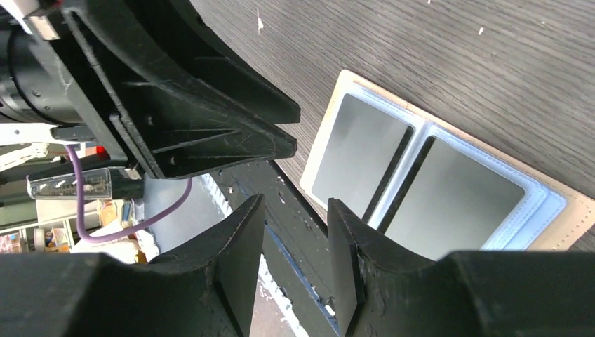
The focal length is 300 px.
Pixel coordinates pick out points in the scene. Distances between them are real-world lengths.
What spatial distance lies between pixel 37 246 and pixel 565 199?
15.084 ft

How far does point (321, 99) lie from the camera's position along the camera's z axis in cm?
23.9

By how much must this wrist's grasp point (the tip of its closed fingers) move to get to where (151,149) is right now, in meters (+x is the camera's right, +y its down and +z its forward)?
(-0.076, -0.028, 0.011)

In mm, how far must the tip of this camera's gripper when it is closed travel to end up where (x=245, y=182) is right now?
204

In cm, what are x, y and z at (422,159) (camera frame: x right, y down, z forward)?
(7.2, -0.6, 17.7)

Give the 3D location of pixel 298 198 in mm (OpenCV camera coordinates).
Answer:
(-1, 27, 282)

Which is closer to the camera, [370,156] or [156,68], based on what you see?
[156,68]

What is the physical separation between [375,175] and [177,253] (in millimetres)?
151

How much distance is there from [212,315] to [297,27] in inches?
9.23

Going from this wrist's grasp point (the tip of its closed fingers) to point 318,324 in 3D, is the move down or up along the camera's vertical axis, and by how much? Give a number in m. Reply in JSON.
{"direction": "down", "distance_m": 0.127}

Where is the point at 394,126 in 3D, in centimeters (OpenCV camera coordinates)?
(5.9, -2.7, 18.9)

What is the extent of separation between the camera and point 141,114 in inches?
5.96

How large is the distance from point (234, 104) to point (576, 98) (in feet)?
0.514

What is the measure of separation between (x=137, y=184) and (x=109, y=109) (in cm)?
59.6

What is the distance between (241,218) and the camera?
0.365 ft

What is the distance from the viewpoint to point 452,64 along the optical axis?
16.2 centimetres

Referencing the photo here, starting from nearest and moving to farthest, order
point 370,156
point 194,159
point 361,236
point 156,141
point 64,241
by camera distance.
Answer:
point 361,236 < point 156,141 < point 194,159 < point 370,156 < point 64,241

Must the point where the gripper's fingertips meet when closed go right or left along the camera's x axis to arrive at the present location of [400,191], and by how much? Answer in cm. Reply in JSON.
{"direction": "right", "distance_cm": 6.7}

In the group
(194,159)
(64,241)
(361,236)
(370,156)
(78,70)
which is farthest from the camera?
(64,241)

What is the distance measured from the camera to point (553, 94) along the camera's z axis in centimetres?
13.2

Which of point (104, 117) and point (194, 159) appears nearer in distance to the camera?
point (104, 117)

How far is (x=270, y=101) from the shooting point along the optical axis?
0.613 ft

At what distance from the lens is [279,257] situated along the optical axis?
31.4 cm

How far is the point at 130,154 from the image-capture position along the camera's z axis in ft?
0.550

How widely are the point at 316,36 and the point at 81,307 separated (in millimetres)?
235

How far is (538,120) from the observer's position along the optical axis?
5.42 inches

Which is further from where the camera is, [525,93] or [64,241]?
[64,241]
